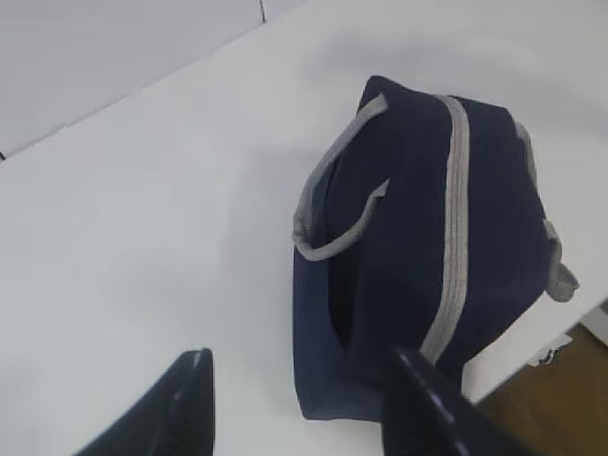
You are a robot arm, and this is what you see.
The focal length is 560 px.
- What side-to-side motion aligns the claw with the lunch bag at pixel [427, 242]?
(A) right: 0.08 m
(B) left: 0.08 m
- (A)
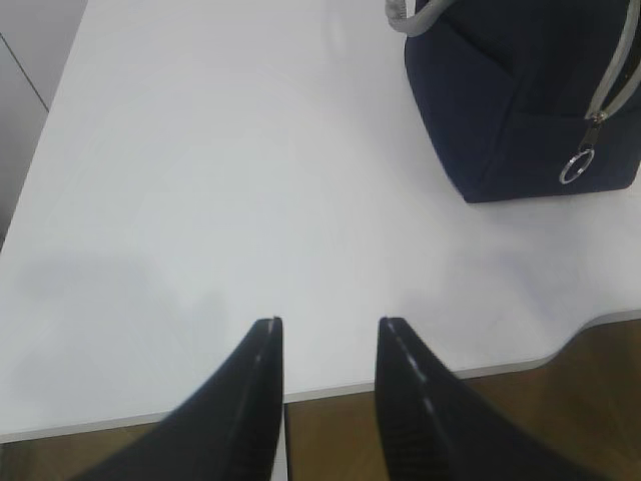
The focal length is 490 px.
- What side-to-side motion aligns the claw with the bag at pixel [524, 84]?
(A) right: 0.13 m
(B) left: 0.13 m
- (A)
